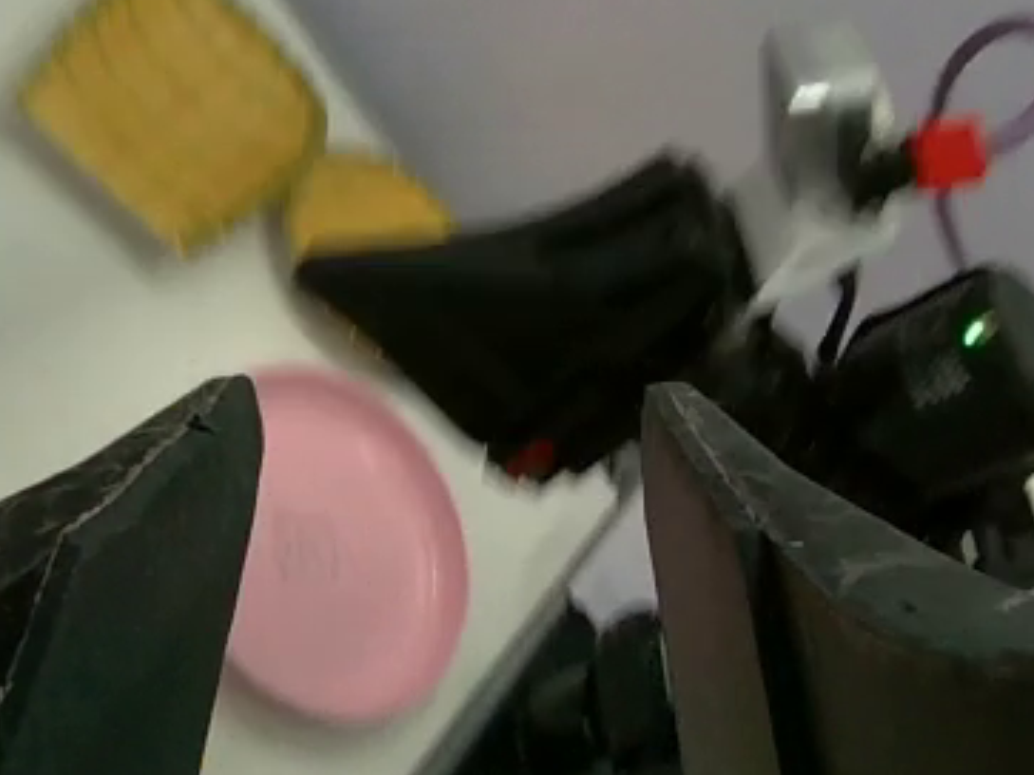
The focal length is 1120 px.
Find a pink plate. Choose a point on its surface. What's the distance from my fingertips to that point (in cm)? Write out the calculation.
Where the fingertips would meet: at (445, 404), depth ~ 14.9 cm
Pink plate: at (351, 602), depth ~ 62.7 cm
Forward = object depth - fingertip depth = 62.7 - 14.9 = 47.8 cm
Right of the fingertips ~ -7.0 cm
Down from the fingertips ~ 16.5 cm
Total distance = sqrt(forward**2 + right**2 + down**2) = sqrt(47.8**2 + (-7.0)**2 + 16.5**2) = 51.0 cm
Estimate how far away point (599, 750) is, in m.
0.637
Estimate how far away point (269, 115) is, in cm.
75.2
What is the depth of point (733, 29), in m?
0.764
